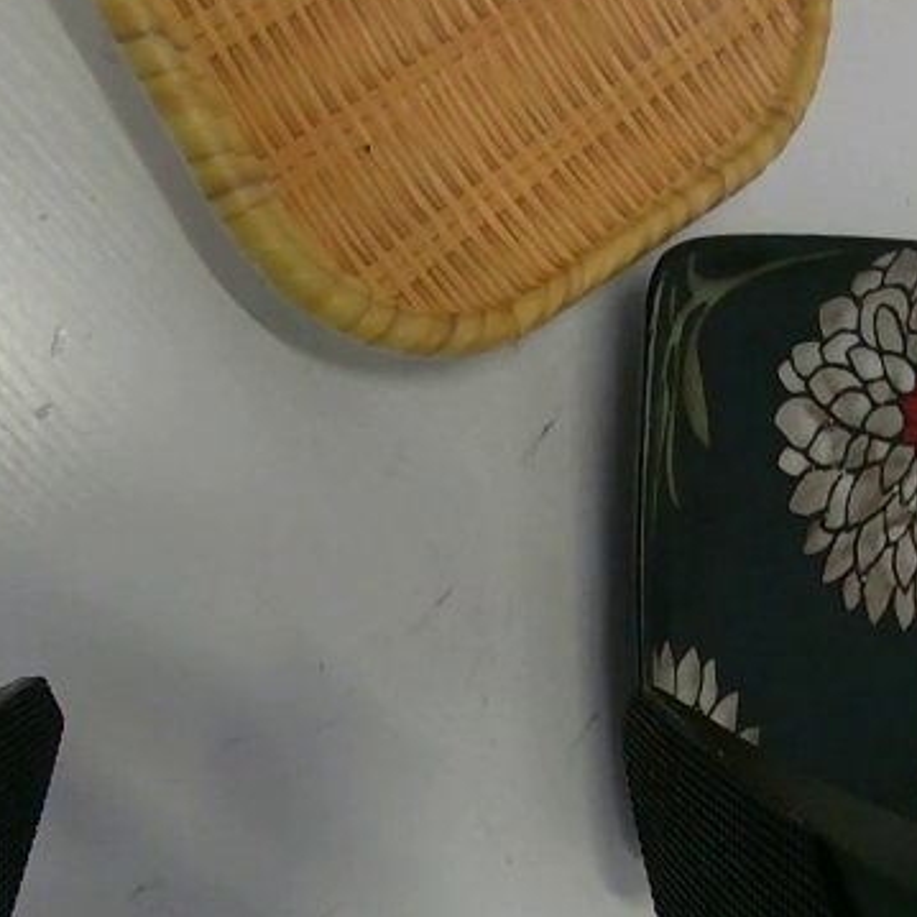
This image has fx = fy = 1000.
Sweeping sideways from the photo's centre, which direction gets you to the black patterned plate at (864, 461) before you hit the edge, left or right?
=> right
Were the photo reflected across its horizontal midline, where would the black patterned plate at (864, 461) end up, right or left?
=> right
